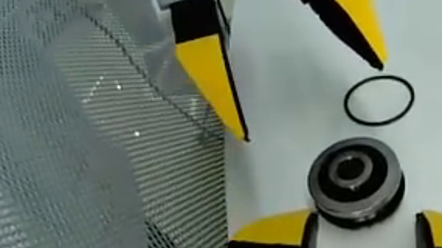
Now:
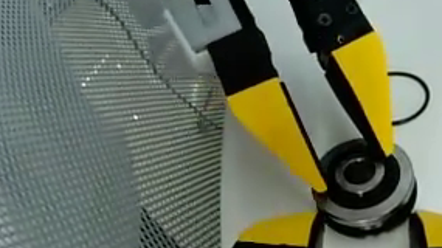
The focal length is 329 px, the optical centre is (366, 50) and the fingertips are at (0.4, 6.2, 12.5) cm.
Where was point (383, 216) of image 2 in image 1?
[375, 207]
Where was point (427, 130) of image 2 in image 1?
[412, 128]
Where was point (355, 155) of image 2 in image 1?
[346, 153]
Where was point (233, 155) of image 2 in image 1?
[231, 161]
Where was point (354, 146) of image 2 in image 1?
[345, 145]
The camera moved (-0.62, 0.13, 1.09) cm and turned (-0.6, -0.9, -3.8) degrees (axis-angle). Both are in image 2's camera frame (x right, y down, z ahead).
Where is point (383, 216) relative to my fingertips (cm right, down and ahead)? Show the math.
Same point in image 1: (375, 207)
Lens distortion: too large to triangulate
Depth: about 11.0 cm
Right of the camera: about 0.6 cm
Down from the camera: about 6.1 cm
From the fingertips = (right, down, depth) - fingertips = (0.6, 6.1, 11.0) - (0.4, 6.2, 12.5) = (0.2, -0.1, -1.5) cm
Between the fingers? yes
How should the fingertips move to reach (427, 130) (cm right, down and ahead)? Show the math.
Same point in image 1: (412, 128)
Lens distortion: small
Corrected for the turn = (412, 128) rotated by (0.6, 0.9, 3.8) degrees = (412, 128)
Disparity in x = 412 - 427 = -15 px
Pixels from centre = 412 - 366 = 46 px
Depth = (focal length * move right - pixels from centre * move ahead) / disparity = (329 * (-0.62) - 46 * 1.09) / (-15) = (-203.98 - 50.14) / (-15) = -254.12 / (-15) = 16.9 cm
Right of the camera: about 3.2 cm
Down from the camera: about 4.3 cm
From the fingertips = (right, down, depth) - fingertips = (3.2, 4.3, 16.9) - (0.4, 6.2, 12.5) = (2.8, -1.9, 4.4) cm
Between the fingers? no
